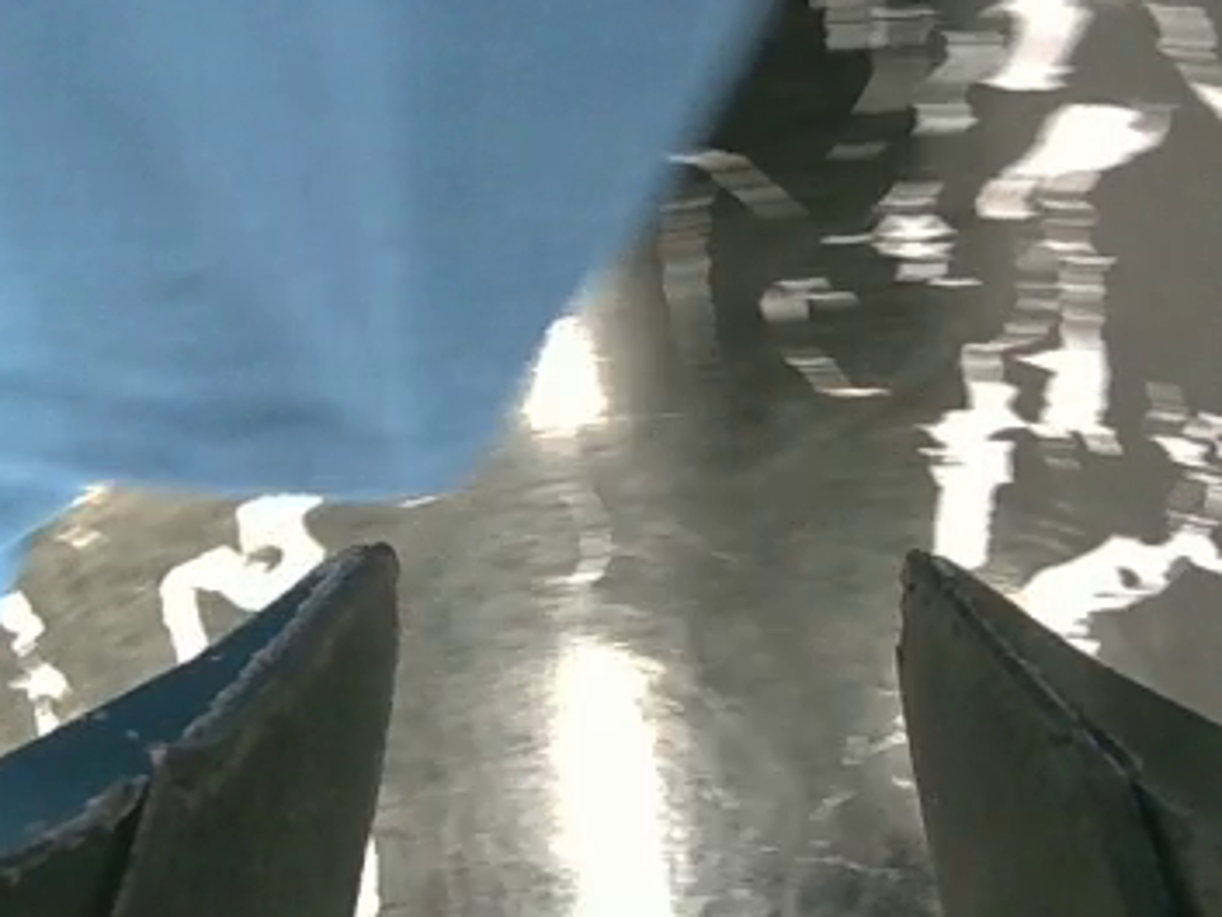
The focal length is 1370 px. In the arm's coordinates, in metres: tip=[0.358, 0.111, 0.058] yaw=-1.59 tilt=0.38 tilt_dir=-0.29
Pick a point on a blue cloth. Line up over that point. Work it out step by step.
Blue cloth: at (130, 12)
Where the gripper would land: (605, 375)
Gap right in the image ≈ -0.053 m
Gap up in the image ≈ 0.055 m
Image right, in the arm's axes = (cos(yaw), sin(yaw)) = (cos(-1.59), sin(-1.59)) = (-0.019, -1.000)
Image up, in the arm's axes = (-sin(yaw), cos(yaw)) = (1.000, -0.019)
Move = gap right × image right + gap up × image up = -0.053 × (-0.019, -1.000) + 0.055 × (1.000, -0.019) = (0.056, 0.052) m
Goal = tip + move = (0.358, 0.111) + (0.056, 0.052) = (0.414, 0.163) m
Length of the move = √(0.056² + 0.052²) = 0.076 m
Lined up already (within 0.02 m)? 0.076 ≥ 0.02, so no
